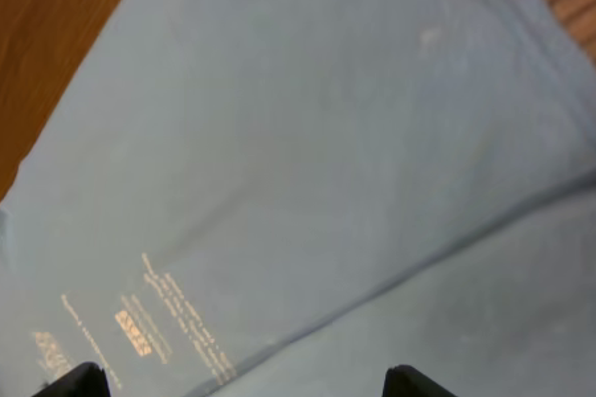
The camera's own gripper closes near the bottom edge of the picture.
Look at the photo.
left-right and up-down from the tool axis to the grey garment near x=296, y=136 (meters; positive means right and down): 0.03, -0.02
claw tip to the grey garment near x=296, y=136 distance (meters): 0.16
